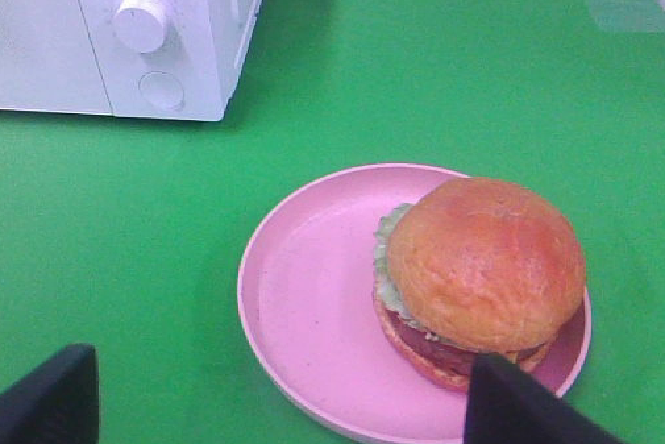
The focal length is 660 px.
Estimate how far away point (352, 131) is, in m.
0.54
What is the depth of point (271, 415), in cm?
38.1
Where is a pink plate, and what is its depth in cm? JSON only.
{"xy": [319, 343], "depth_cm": 39.3}
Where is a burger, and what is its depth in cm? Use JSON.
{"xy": [479, 264], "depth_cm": 31.5}
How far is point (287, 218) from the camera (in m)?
0.44
